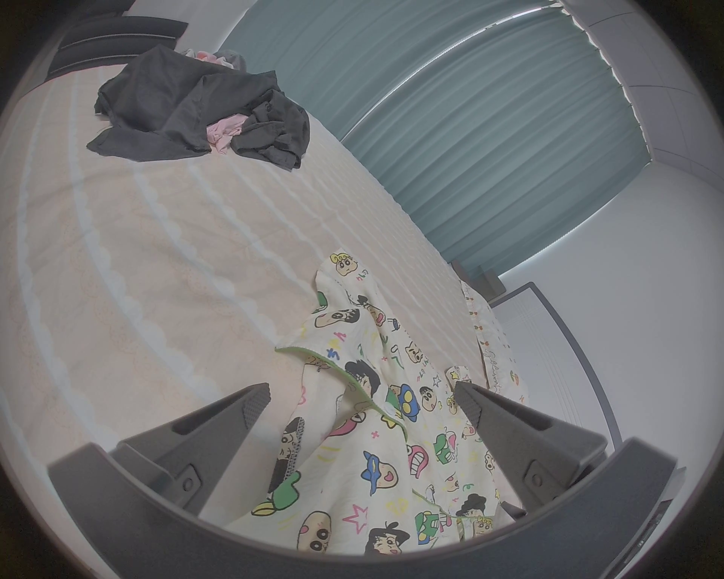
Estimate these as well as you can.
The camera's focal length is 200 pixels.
Can you tell me which is farther away, point (362, 349) or point (321, 235)? Answer: Point (321, 235).
Relative to the camera, is point (378, 168) farther off than point (218, 140)? Reply YES or NO. Answer: YES.
distance camera point (445, 123) Answer: 991 millimetres.
How much distance separates the camera from point (199, 170)? Answer: 194 millimetres.
what's the real distance point (445, 123) to point (378, 168) Answer: 572 millimetres.
how far away is point (321, 235) from point (199, 170) Answer: 215 millimetres.
Tell me the distance from the viewpoint to point (507, 311). Answer: 1152 millimetres.
